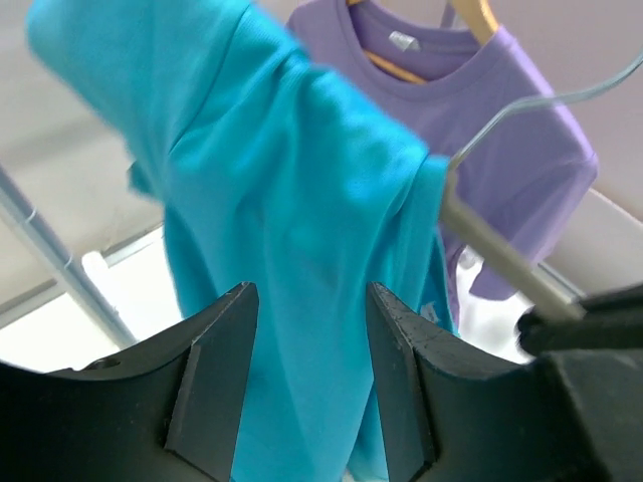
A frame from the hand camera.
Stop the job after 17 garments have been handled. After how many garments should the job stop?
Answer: 17 garments
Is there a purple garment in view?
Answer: Yes, there is
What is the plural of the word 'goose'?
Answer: Geese
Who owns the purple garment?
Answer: Can't tell from the photo
you're the gripper. is the t-shirt seen at [281, 201] less than 7.7 cm from your fingertips? Reply YES or NO.
Answer: YES
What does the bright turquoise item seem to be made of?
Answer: Soft fabric
